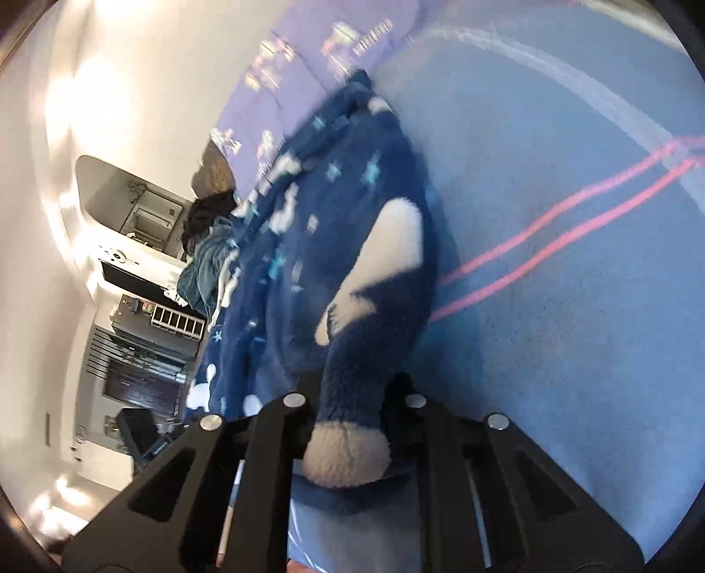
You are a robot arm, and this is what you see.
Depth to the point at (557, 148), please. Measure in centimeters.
9.7cm.
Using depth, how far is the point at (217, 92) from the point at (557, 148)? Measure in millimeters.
1654mm.
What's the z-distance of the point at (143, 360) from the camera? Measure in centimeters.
355.5cm.
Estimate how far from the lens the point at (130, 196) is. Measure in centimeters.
285.8cm.
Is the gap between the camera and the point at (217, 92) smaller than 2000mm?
Yep.
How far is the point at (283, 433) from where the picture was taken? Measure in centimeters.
6.5cm.
